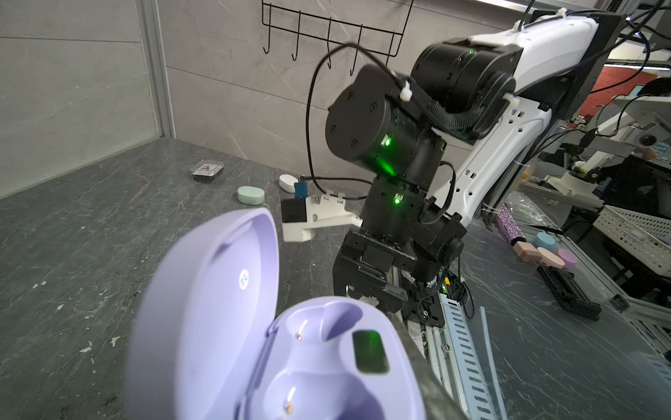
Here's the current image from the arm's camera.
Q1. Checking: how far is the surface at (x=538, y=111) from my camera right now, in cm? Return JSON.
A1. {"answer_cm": 33.9}

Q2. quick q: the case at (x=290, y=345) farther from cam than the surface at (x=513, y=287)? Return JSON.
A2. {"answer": false}

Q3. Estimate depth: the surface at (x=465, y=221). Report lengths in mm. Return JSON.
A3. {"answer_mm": 370}

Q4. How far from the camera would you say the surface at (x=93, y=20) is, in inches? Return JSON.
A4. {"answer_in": 19.9}

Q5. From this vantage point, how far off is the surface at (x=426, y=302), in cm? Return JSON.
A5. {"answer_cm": 40.6}

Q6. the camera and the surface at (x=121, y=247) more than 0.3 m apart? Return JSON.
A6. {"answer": true}

